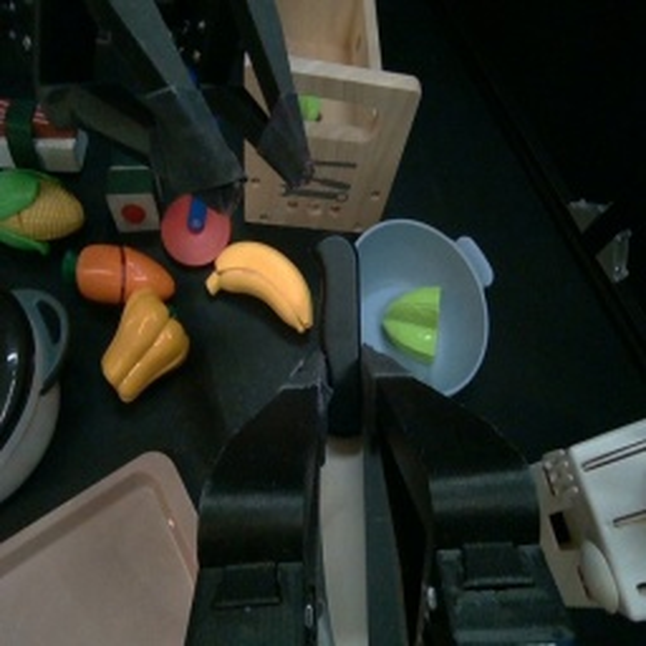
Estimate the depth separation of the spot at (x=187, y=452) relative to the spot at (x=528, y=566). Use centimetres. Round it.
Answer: About 23cm
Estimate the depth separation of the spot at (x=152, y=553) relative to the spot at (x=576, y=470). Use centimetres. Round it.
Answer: About 4cm
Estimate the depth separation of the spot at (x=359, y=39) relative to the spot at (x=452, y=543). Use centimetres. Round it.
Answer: About 35cm
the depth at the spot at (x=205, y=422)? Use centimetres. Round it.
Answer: About 31cm
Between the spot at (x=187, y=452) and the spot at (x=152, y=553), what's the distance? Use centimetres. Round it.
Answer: About 6cm
